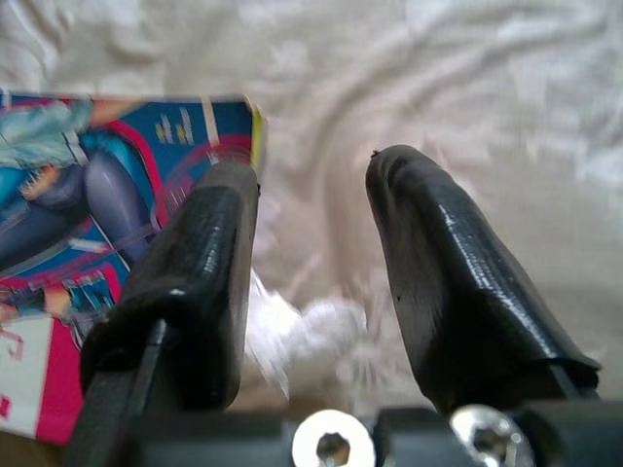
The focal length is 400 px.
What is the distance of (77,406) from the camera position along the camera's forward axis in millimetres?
146

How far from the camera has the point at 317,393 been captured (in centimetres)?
14.3

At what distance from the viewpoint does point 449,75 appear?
0.674 ft

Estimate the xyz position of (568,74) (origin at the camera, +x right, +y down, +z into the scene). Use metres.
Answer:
(0.135, -0.082, 0.201)

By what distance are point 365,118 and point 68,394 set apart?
6.97 inches

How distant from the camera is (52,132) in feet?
0.61

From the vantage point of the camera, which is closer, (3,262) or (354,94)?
(3,262)

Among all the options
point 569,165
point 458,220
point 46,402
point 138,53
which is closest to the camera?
point 458,220

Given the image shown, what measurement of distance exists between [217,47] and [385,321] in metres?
0.18

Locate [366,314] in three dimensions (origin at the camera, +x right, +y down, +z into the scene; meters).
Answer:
(0.023, 0.034, 0.155)

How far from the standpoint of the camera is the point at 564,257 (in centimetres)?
16.3

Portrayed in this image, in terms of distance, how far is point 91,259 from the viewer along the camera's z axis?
164 mm

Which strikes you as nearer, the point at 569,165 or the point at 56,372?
the point at 56,372

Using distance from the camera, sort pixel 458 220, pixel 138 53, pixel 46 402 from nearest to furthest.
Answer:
pixel 458 220, pixel 46 402, pixel 138 53

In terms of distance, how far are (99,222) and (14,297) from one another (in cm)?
4.5

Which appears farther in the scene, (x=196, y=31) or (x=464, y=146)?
(x=196, y=31)

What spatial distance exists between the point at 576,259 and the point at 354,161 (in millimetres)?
105

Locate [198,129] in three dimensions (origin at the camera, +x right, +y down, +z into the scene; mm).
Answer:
(-51, -46, 179)

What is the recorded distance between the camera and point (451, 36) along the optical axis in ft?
0.71

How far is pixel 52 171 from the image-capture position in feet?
0.58

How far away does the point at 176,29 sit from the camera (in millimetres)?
230

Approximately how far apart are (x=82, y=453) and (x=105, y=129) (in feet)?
0.55

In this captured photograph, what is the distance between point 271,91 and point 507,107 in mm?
122
